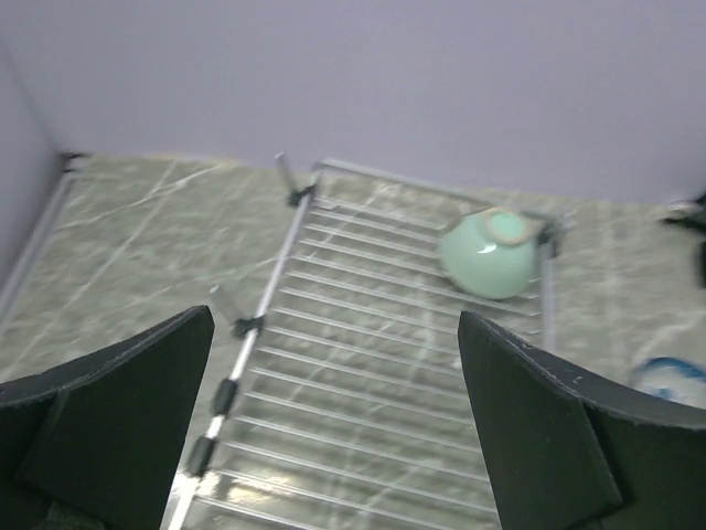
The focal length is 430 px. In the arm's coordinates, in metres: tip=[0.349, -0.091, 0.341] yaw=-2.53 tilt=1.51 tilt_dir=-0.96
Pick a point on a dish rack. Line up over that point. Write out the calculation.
Dish rack: at (342, 427)
Going straight down, the gripper lands at: (299, 484)
Gap right in the picture ≈ 0.040 m
Gap up in the picture ≈ 0.055 m
Picture right, in the arm's axes = (cos(yaw), sin(yaw)) = (cos(-2.53), sin(-2.53)) = (-0.819, -0.574)
Picture up, in the arm's axes = (-sin(yaw), cos(yaw)) = (0.574, -0.819)
Move = gap right * picture right + gap up * picture up = 0.040 * (-0.819, -0.574) + 0.055 * (0.574, -0.819) = (-0.001, -0.068) m
Target = tip + move = (0.349, -0.091) + (-0.001, -0.068) = (0.348, -0.159) m
Length of the move = sqrt((-0.001)^2 + (-0.068)^2) = 0.068 m
Already lined up (within 0.02 m)? 0.068 >= 0.02, so no
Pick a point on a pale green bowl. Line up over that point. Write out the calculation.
Pale green bowl: at (489, 253)
Going straight down, the gripper lands at: (299, 484)
Gap right in the picture ≈ 0.184 m
Gap up in the picture ≈ 0.219 m
Picture right, in the arm's axes = (cos(yaw), sin(yaw)) = (cos(-2.53), sin(-2.53)) = (-0.819, -0.574)
Picture up, in the arm's axes = (-sin(yaw), cos(yaw)) = (0.574, -0.819)
Move = gap right * picture right + gap up * picture up = 0.184 * (-0.819, -0.574) + 0.219 * (0.574, -0.819) = (-0.025, -0.285) m
Target = tip + move = (0.349, -0.091) + (-0.025, -0.285) = (0.324, -0.376) m
Length of the move = sqrt((-0.025)^2 + (-0.285)^2) = 0.286 m
Already lined up (within 0.02 m)? 0.286 >= 0.02, so no
